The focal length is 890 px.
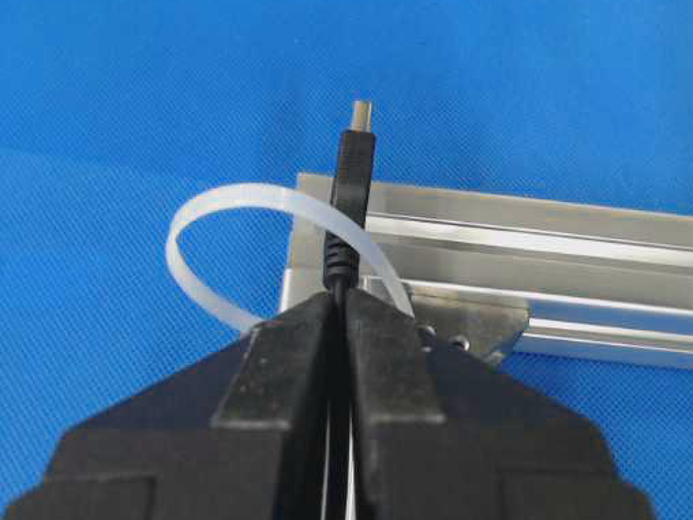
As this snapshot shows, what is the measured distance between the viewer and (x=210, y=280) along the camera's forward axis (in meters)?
0.228

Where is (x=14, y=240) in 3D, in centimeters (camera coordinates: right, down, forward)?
(-8.6, -0.5, 23.0)

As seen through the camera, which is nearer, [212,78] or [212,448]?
[212,448]

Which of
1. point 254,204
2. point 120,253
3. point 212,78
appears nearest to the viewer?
point 254,204

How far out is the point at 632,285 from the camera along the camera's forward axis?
20.1 centimetres

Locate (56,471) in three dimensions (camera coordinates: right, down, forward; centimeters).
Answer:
(-2.7, 2.0, 8.3)

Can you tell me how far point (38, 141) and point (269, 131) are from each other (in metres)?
0.064

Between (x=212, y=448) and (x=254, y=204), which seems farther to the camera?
(x=254, y=204)

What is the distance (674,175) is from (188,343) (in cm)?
14.7

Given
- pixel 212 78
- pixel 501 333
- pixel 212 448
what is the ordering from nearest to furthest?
pixel 212 448, pixel 501 333, pixel 212 78

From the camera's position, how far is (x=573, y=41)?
0.934 ft

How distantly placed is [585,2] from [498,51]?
0.132 ft

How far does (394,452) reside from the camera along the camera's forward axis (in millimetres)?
87

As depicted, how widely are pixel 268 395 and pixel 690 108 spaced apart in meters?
0.215

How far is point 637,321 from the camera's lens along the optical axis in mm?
203

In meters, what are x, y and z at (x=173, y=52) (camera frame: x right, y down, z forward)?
(-0.052, -0.063, 0.269)

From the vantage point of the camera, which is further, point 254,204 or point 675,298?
point 675,298

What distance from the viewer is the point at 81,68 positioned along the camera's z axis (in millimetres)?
263

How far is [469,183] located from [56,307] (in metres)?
0.116

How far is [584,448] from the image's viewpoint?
87 mm

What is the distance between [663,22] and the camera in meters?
0.293

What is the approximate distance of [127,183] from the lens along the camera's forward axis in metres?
0.242

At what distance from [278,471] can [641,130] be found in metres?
0.212
